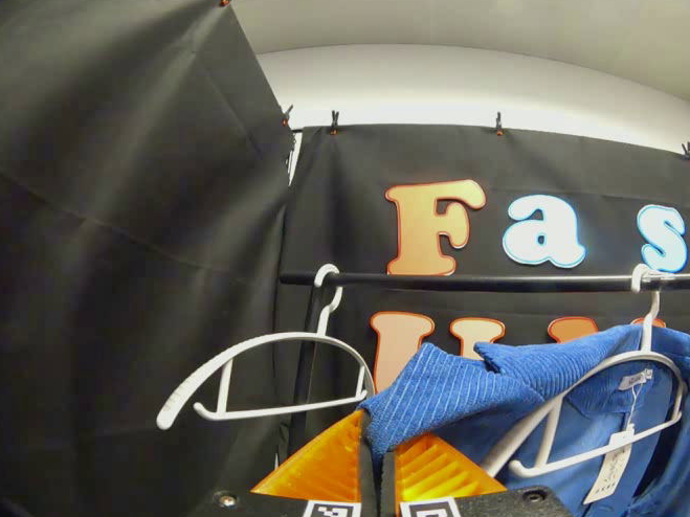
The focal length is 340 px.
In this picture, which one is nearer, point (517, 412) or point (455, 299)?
point (517, 412)

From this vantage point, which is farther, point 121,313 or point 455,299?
point 455,299

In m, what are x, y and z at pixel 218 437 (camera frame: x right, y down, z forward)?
(-0.315, 0.482, 0.655)

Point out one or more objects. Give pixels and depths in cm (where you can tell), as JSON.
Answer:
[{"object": "blue ribbed-collar garment", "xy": [667, 478]}, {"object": "bare white plastic hanger", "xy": [256, 377]}, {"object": "black horizontal clothes rail", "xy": [506, 282], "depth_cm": 28.9}]

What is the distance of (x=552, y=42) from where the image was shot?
1.59 meters

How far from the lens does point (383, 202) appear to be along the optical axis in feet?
3.09

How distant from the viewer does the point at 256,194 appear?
0.88 meters

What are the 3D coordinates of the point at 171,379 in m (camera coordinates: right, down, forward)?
(-0.341, 0.261, 0.547)

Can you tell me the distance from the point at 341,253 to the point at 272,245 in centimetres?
19.8

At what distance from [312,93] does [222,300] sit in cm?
157.5

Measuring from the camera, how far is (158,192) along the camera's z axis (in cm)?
49.5

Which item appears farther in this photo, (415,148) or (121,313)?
(415,148)

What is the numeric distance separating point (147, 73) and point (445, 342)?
87.6cm

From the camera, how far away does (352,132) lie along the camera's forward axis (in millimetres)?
1080

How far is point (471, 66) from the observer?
5.470 ft

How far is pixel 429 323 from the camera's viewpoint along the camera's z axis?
0.78 meters

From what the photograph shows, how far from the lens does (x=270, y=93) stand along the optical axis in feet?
2.71

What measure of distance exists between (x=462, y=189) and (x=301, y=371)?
743 millimetres
